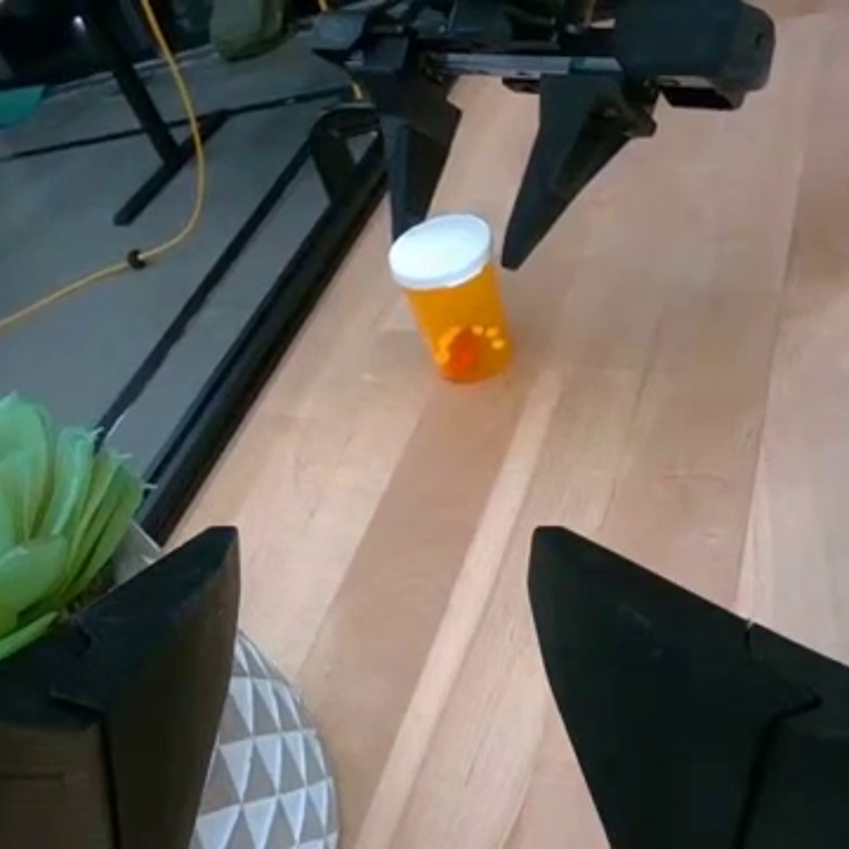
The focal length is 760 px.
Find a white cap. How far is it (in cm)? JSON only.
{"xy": [442, 251], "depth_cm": 32.9}
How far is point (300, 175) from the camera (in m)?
2.797
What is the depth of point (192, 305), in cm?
245.9
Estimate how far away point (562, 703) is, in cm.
9.4
